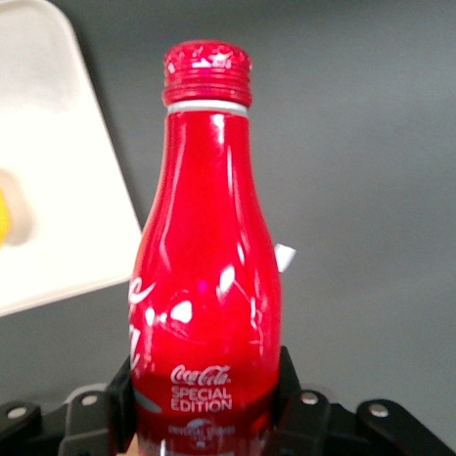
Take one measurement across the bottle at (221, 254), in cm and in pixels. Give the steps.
Actual size ≈ 4.0 cm
Opposite edges: (137, 254), (273, 254)
Size in pixels = 273 - 137 = 136 px
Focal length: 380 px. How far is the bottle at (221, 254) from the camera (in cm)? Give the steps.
Distance = focal length · actual size / size in pixels = 380 · 4.0 / 136 = 11.2 cm
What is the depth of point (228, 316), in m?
0.10
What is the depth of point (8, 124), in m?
0.34
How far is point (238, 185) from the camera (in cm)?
10.9
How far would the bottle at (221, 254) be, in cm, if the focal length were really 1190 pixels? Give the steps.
Distance = focal length · actual size / size in pixels = 1190 · 4.0 / 136 = 35.0 cm
